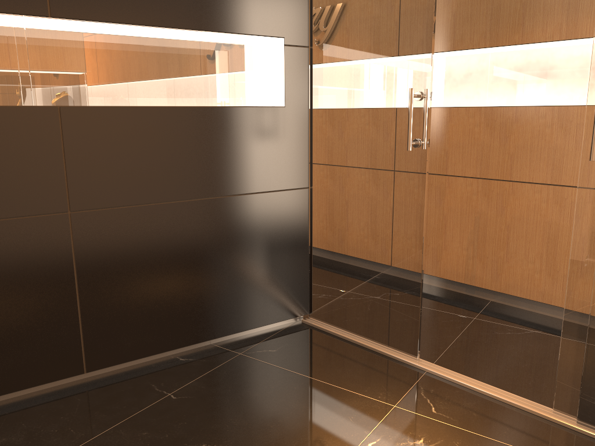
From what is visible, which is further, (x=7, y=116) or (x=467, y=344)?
(x=467, y=344)

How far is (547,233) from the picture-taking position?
3506 mm

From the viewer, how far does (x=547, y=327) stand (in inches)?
136

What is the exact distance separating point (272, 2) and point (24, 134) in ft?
5.07

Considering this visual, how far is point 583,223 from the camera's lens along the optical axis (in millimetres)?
2214

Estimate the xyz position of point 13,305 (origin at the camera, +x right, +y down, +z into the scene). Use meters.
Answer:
(-1.38, 0.40, 2.51)

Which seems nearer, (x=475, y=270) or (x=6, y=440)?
(x=6, y=440)

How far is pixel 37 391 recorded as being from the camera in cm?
268

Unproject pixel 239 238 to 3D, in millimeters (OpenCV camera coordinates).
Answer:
(-353, 94, 3147)

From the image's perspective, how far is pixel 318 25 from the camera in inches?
122

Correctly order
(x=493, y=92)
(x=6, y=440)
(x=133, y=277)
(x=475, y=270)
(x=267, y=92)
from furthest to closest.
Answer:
(x=475, y=270)
(x=493, y=92)
(x=267, y=92)
(x=133, y=277)
(x=6, y=440)

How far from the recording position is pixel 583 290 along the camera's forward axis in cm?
226

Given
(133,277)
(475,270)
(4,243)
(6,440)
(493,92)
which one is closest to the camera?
(6,440)

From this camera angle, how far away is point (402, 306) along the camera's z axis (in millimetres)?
2967

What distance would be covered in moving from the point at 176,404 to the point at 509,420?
5.24 feet

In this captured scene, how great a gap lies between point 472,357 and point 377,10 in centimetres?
205

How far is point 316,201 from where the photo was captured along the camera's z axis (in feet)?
10.9

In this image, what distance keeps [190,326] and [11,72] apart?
1628 millimetres

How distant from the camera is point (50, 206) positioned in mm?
2524

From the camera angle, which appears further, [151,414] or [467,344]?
[467,344]

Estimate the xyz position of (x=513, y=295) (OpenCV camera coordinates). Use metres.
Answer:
(1.57, 0.53, 3.74)

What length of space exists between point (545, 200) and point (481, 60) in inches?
42.5

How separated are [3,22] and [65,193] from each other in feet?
2.63
